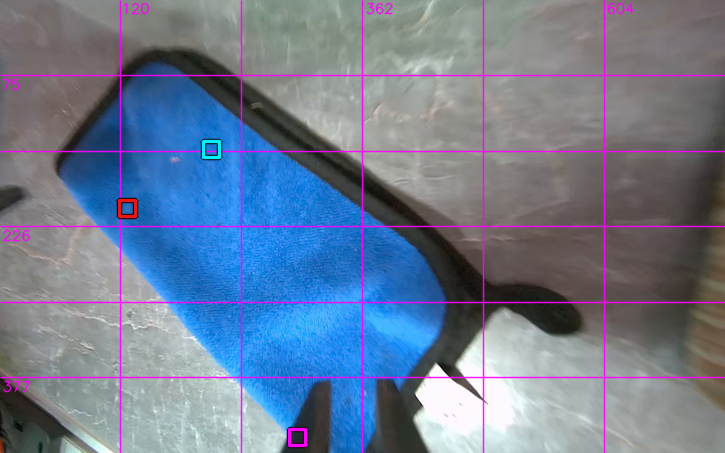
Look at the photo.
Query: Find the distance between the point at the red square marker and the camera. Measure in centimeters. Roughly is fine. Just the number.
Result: 23
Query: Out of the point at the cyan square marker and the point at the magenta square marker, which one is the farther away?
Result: point at the cyan square marker
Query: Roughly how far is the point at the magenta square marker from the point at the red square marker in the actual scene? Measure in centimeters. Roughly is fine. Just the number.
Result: 24
